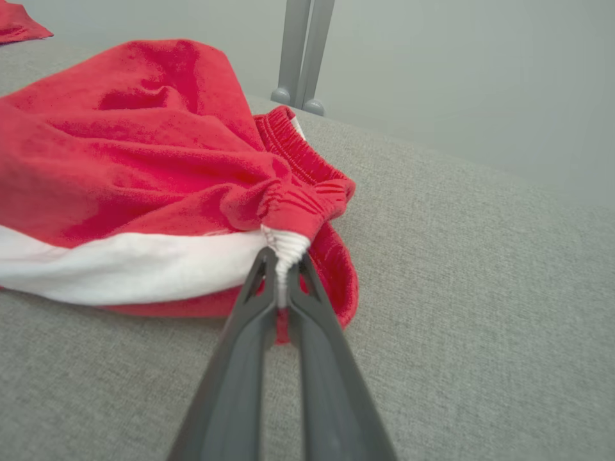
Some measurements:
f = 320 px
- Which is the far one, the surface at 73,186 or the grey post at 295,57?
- The grey post at 295,57
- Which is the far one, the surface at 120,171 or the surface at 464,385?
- The surface at 464,385
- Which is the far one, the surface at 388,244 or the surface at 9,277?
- The surface at 388,244
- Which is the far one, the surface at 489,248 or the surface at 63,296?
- The surface at 489,248
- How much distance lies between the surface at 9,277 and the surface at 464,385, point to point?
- Approximately 21.7 centimeters
